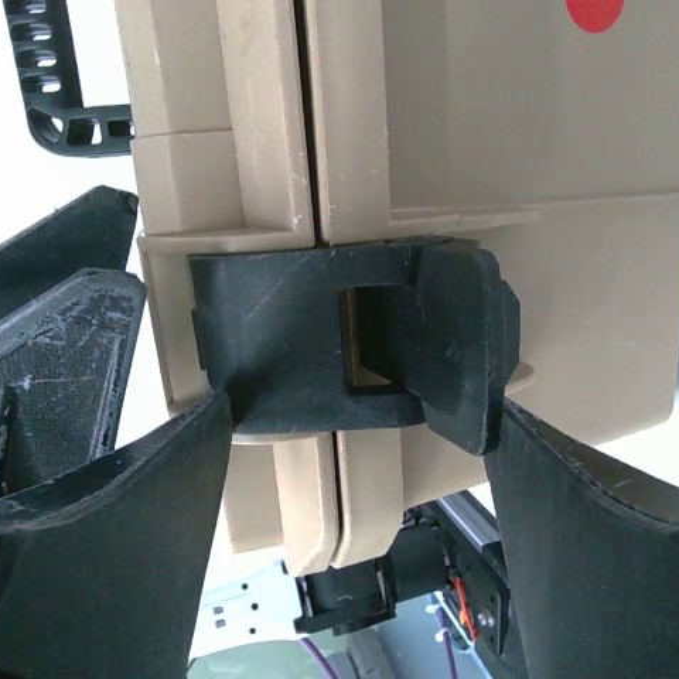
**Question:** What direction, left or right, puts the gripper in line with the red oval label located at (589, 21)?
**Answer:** From what I can see, right.

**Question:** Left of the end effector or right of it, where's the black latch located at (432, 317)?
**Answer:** The black latch located at (432, 317)? right.

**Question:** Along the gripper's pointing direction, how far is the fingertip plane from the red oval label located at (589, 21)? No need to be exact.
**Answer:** I'd say 12 centimeters.

